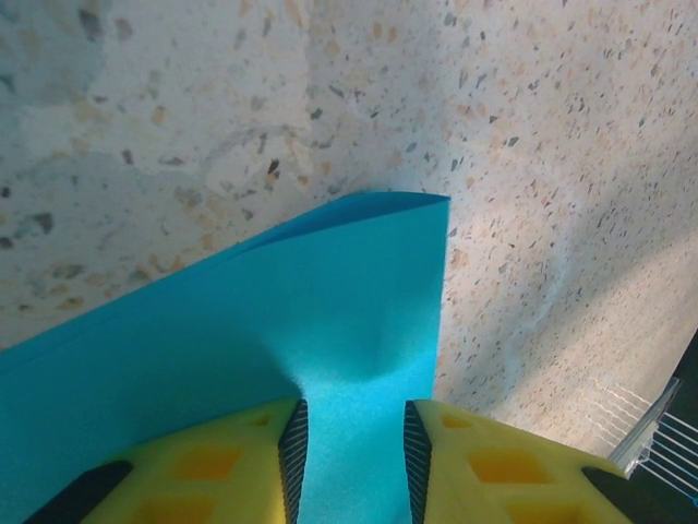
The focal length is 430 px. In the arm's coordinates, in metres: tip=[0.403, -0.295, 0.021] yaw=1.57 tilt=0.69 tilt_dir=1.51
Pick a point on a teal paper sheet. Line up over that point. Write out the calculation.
Teal paper sheet: at (319, 310)
Going straight down, the gripper lands at: (338, 401)
Gap right in the image ≈ -0.004 m
Gap up in the image ≈ 0.028 m
Image right, in the arm's axes = (cos(yaw), sin(yaw)) = (cos(1.57), sin(1.57)) = (0.001, 1.000)
Image up, in the arm's axes = (-sin(yaw), cos(yaw)) = (-1.000, 0.001)
Move = gap right × image right + gap up × image up = -0.004 × (0.001, 1.000) + 0.028 × (-1.000, 0.001) = (-0.028, -0.004) m
Goal = tip + move = (0.403, -0.295) + (-0.028, -0.004) = (0.375, -0.299) m
Length of the move = √((-0.028)² + (-0.004)²) = 0.028 m
Lined up already (within 0.02 m)? 0.028 ≥ 0.02, so no
